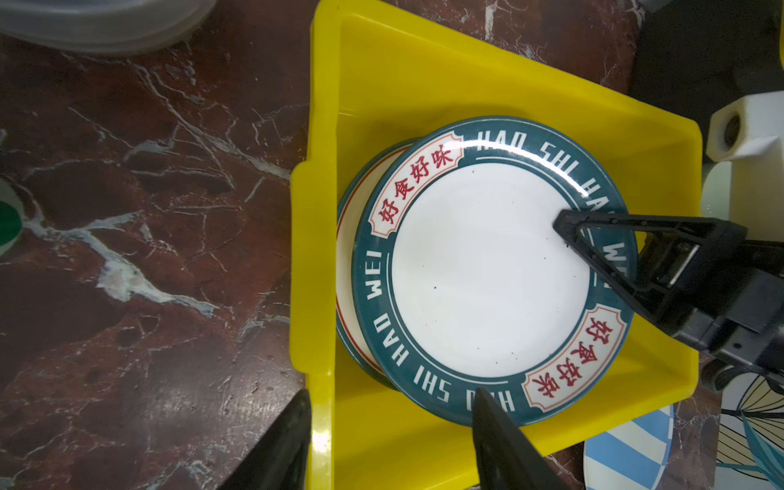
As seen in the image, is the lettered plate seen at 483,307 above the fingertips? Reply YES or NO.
YES
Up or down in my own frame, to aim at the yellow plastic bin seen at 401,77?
Up
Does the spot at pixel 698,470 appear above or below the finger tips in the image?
Below
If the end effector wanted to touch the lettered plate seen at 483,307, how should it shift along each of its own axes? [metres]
Right: 0.06 meters / down: 0.03 meters / forward: 0.09 meters
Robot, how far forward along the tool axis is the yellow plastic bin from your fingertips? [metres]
0.14 meters
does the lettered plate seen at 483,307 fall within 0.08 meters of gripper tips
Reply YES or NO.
NO
